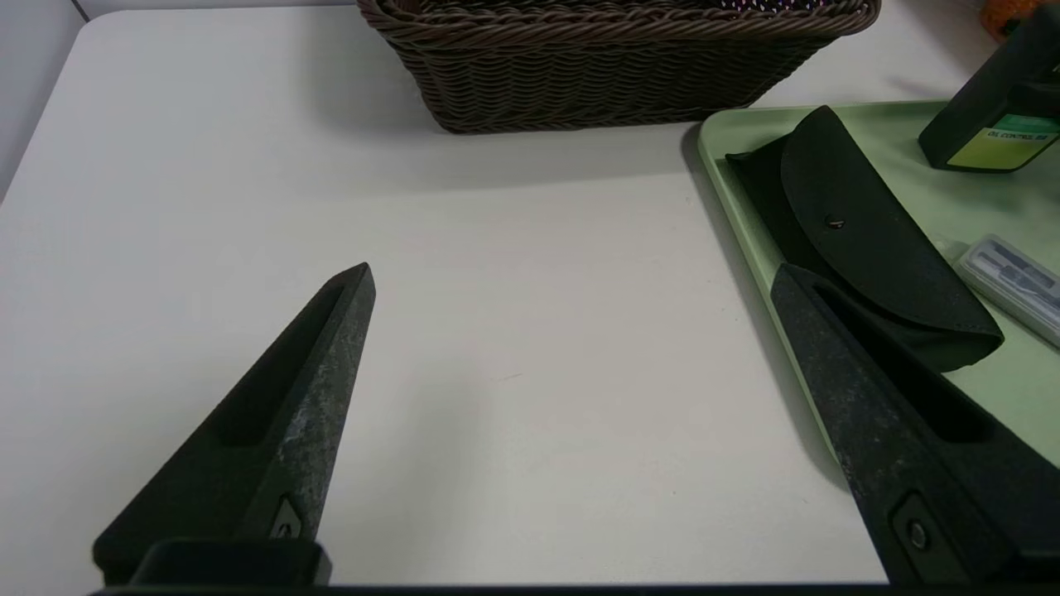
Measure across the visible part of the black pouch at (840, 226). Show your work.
True size ≈ 16.2 cm
Edge pixels: (775, 141), (950, 369)
Size in pixels = sqrt((950 - 775)^2 + (369 - 141)^2) = 287 px
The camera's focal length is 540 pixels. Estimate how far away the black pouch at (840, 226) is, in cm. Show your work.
Depth = focal length * true size / size in pixels = 540 * 16.2 / 287 = 30.5 cm
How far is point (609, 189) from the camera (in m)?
0.343
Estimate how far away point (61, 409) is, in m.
0.250
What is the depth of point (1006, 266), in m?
0.314
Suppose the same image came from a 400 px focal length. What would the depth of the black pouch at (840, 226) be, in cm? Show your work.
Depth = focal length * true size / size in pixels = 400 * 16.2 / 287 = 22.6 cm
